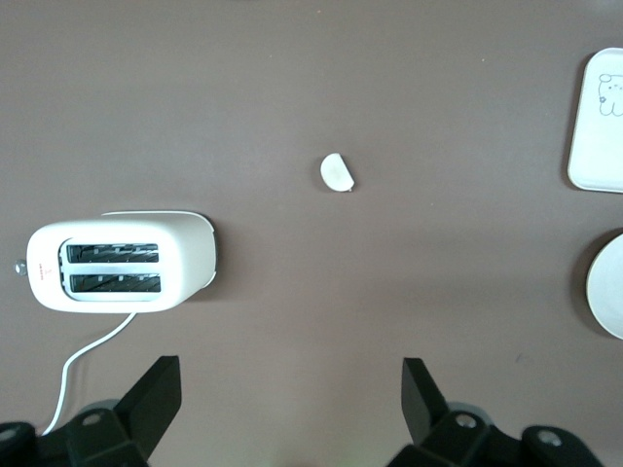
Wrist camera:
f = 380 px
- Euclidean distance the small pale bun at pixel <336, 172> to the cream toaster at pixel <122, 264>: 34.6 centimeters
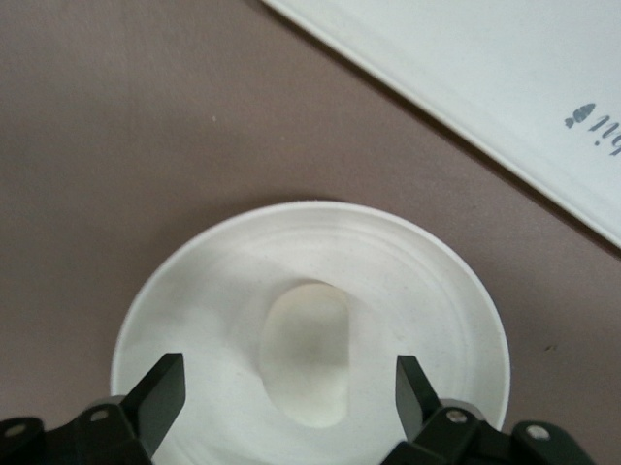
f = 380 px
- Euclidean distance the pale oval bun at pixel <306, 354> to the plate at pixel <194, 291>: 6.3 centimeters
